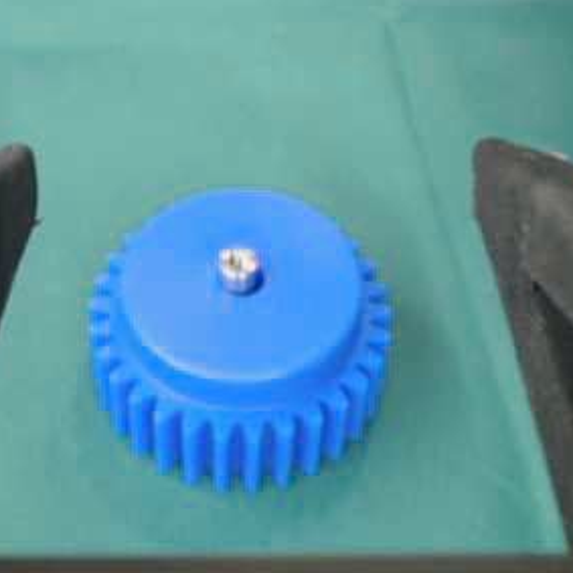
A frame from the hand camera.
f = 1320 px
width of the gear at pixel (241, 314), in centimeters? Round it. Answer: 8
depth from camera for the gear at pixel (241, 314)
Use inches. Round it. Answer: 14
